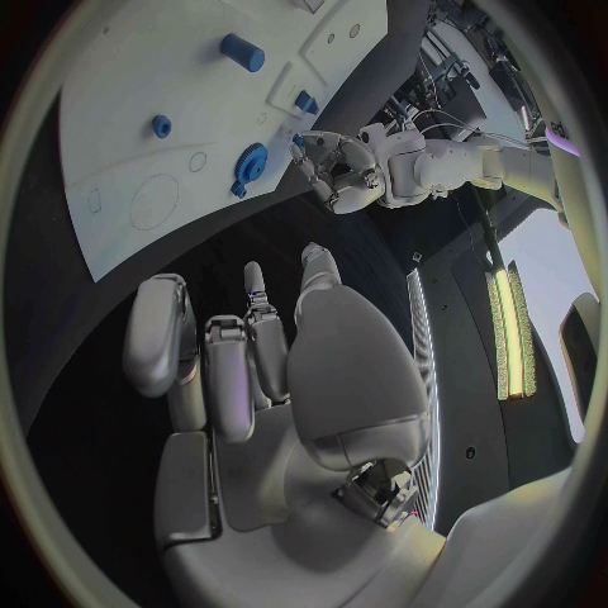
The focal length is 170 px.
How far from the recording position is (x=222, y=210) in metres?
0.30

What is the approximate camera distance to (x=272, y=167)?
1.007ft

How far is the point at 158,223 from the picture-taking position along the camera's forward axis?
0.546 ft

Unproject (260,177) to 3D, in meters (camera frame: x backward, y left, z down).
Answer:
(-0.300, 0.077, -0.201)

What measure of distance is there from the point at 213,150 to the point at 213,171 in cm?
3.1

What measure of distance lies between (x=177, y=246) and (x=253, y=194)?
17.6 cm

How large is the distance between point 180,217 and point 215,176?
0.223 feet

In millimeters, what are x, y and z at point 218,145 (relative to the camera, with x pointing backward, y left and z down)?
(-161, 98, -155)

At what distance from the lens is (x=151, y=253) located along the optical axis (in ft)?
0.65

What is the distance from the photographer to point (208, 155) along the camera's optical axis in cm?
16.1

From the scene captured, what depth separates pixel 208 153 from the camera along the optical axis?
0.16 m

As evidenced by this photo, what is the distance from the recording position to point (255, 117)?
0.17m

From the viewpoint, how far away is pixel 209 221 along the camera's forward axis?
11.13 inches

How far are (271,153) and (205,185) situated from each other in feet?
0.45

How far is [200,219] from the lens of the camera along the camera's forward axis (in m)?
0.26

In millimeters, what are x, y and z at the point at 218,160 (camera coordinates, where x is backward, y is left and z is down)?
(-181, 106, -152)

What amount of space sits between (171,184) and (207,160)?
50mm
